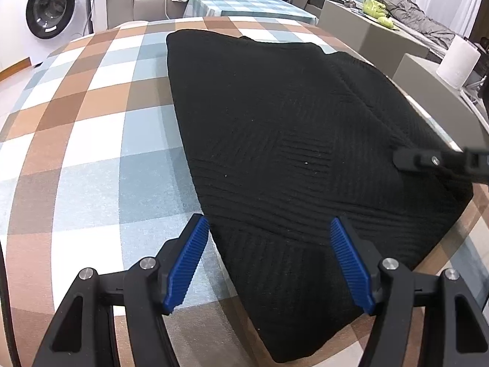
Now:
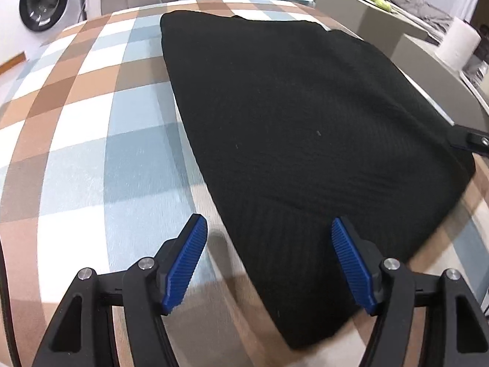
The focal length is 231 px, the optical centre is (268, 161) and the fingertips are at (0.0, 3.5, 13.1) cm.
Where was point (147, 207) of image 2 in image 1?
[164, 228]
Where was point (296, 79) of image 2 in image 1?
[299, 104]
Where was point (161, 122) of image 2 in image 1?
[167, 146]
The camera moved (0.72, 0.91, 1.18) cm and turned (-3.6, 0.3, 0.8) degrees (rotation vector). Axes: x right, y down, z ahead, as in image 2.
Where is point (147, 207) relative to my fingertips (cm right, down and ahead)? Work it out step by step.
Same point in image 1: (164, 228)
Lens distortion: too large to triangulate
Depth by eye: about 15.1 cm
Right of the camera: about -8.9 cm
Down from the camera: about 3.4 cm
Offset = (right, down, depth) - fingertips = (-8.9, 3.4, 15.1) - (0.0, 3.5, 13.1) = (-8.9, -0.1, 2.0) cm
If I closed now, would that point be between the fingertips? no
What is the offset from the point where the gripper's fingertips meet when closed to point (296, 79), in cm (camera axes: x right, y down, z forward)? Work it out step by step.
Same point in image 1: (299, 104)
Lens distortion: small
Corrected for the turn = (299, 104) rotated by (3.6, -0.3, -0.8) degrees = (297, 88)
Shift in y = 88 - 79 = 9 px, too small to triangulate
Depth by eye: about 25.5 cm
Right of the camera: about 3.2 cm
Down from the camera: about -9.5 cm
Offset = (right, down, depth) - fingertips = (3.2, -9.5, 25.5) - (0.0, 3.5, 13.1) = (3.2, -13.0, 12.4) cm
If I closed now, would that point be between the fingertips? no
